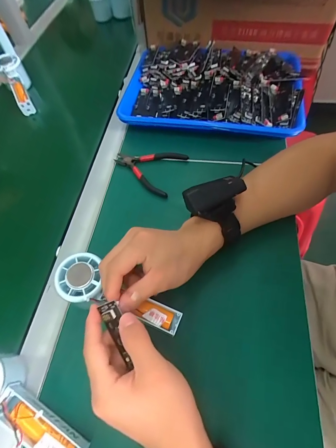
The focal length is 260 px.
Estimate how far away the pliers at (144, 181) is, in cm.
43.5
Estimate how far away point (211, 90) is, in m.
0.476
